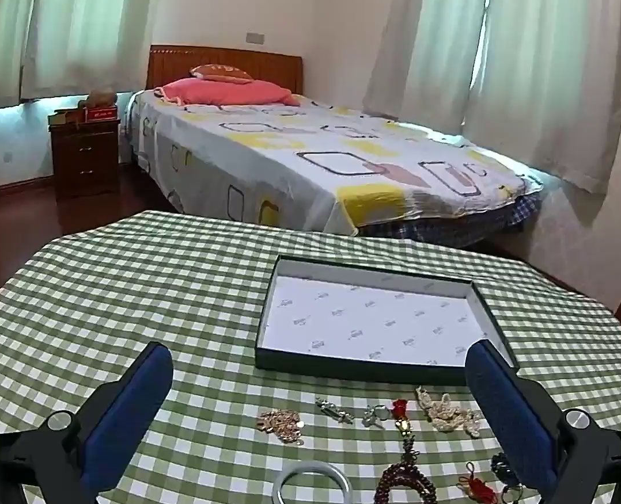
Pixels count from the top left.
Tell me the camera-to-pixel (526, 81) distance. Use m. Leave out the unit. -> 1.44
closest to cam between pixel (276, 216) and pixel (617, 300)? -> pixel (276, 216)
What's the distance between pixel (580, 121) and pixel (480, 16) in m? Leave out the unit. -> 0.84
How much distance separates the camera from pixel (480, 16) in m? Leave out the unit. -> 1.54
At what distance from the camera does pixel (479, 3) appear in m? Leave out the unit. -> 1.50
